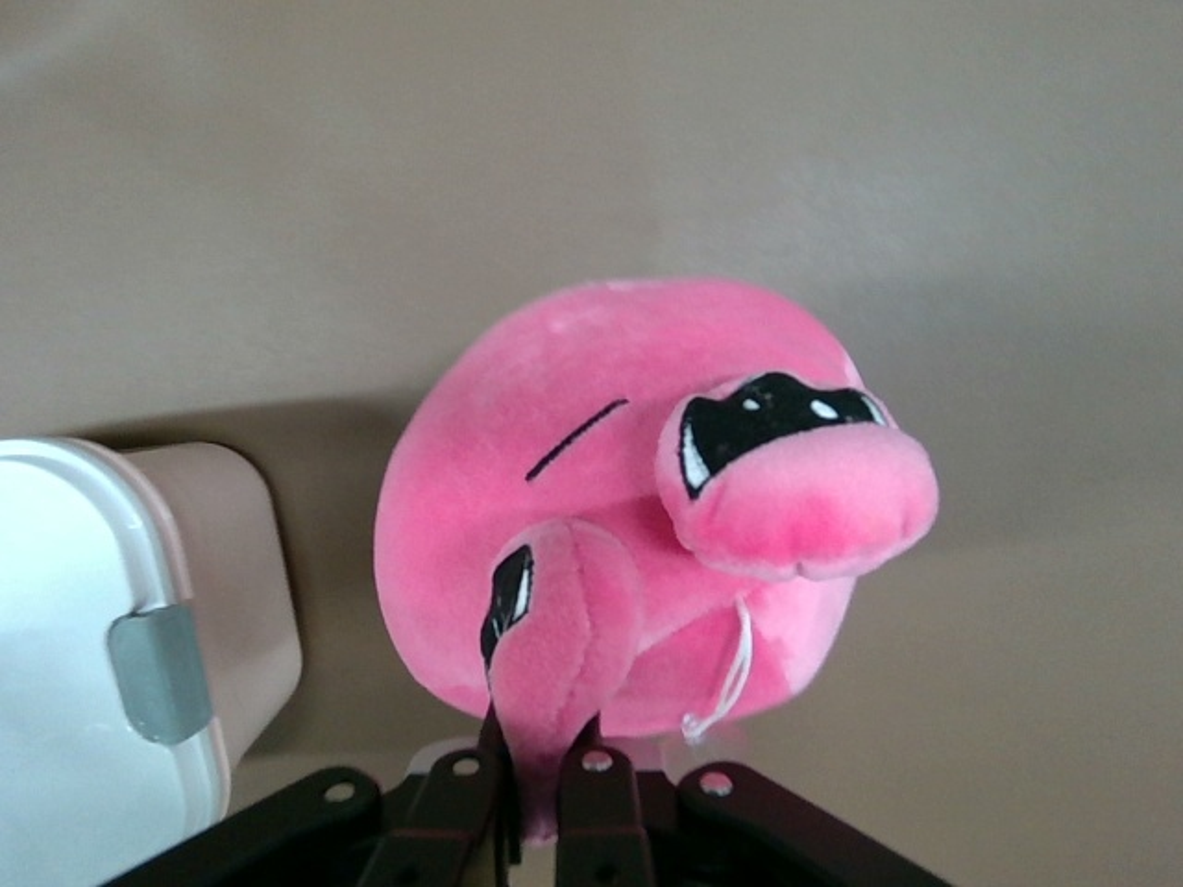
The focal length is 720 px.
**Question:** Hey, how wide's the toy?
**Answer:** Something like 15.6 cm.

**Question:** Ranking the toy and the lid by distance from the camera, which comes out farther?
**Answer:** The farther one is the lid.

